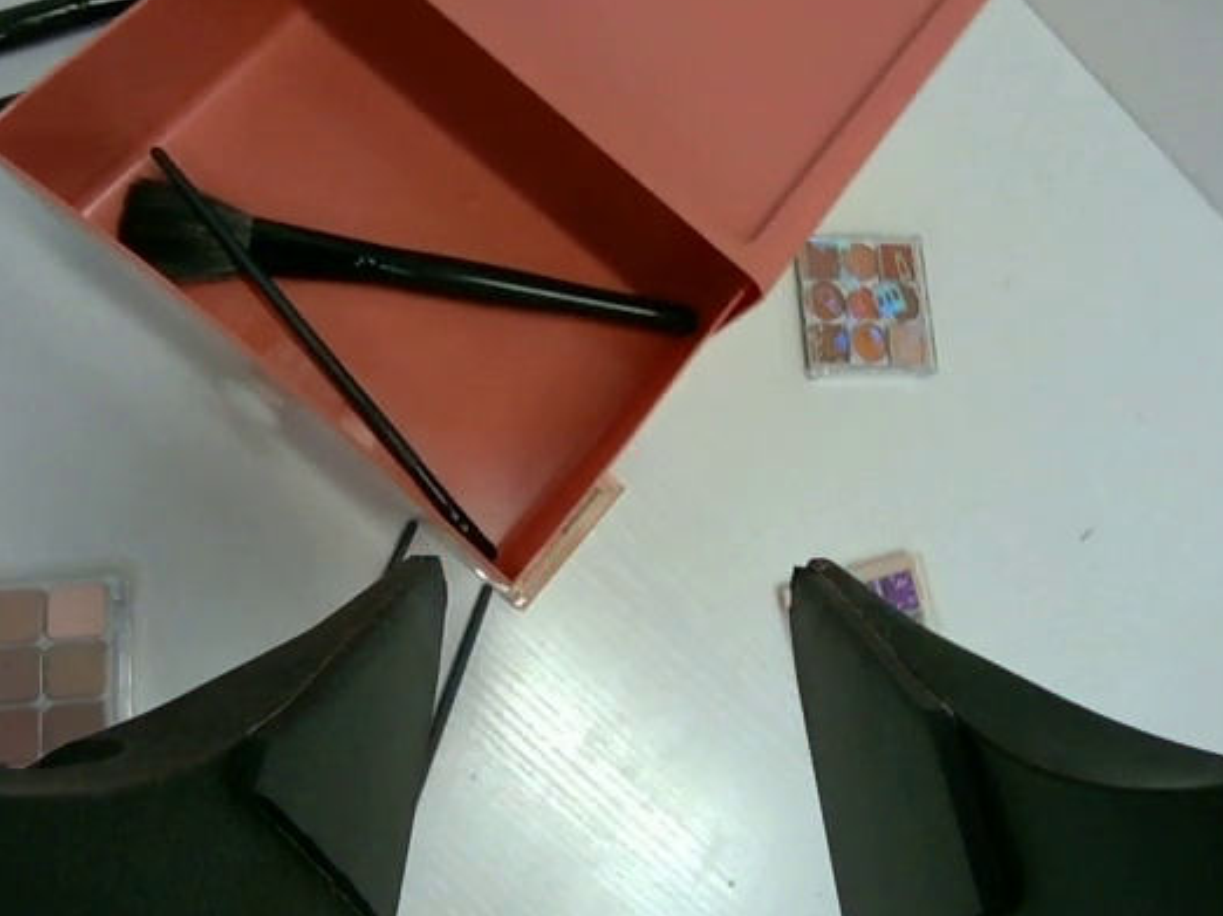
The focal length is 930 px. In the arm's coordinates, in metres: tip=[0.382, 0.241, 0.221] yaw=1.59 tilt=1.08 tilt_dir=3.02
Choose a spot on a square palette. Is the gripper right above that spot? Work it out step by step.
Square palette: at (45, 682)
Going straight down, the gripper lands at: (473, 612)
Gap right in the picture ≈ -0.153 m
Gap up in the picture ≈ -0.025 m
Picture right, in the arm's axes = (cos(yaw), sin(yaw)) = (cos(1.59), sin(1.59)) = (-0.019, 1.000)
Picture up, in the arm's axes = (-sin(yaw), cos(yaw)) = (-1.000, -0.019)
Move = gap right * picture right + gap up * picture up = -0.153 * (-0.019, 1.000) + (-0.025) * (-1.000, -0.019) = (0.028, -0.153) m
Target = tip + move = (0.382, 0.241) + (0.028, -0.153) = (0.410, 0.088) m
Length of the move = sqrt(0.028^2 + (-0.153)^2) = 0.156 m
Lined up (within 0.02 m)? 0.156 >= 0.02, so no
